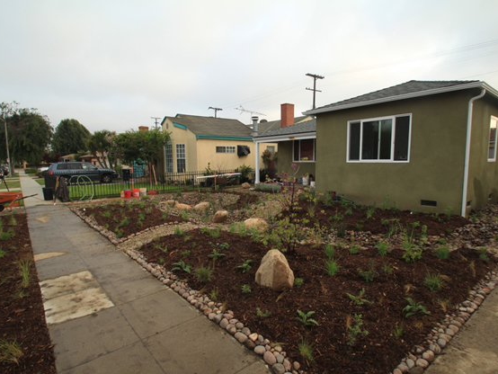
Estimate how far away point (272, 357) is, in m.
2.37
